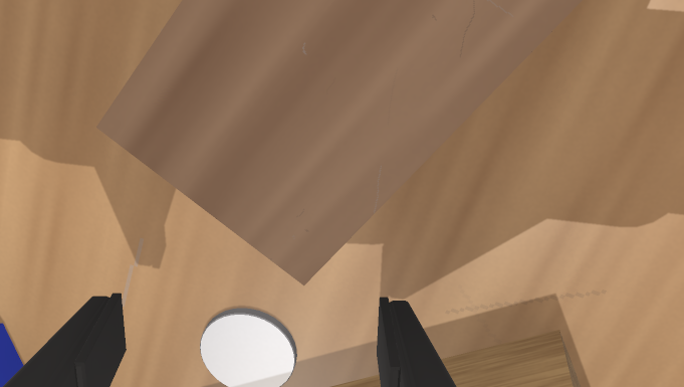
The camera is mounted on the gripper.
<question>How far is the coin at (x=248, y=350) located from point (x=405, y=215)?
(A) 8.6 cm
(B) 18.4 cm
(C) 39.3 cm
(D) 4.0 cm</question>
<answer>D</answer>
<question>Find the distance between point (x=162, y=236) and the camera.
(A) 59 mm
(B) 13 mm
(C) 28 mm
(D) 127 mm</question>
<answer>D</answer>
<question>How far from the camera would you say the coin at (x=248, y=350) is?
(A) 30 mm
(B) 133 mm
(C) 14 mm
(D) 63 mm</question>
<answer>B</answer>
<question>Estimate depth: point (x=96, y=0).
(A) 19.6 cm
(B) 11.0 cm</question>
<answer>B</answer>
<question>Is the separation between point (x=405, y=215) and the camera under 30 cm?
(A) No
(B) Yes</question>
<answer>B</answer>
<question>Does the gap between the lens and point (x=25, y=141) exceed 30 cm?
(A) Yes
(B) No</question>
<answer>B</answer>
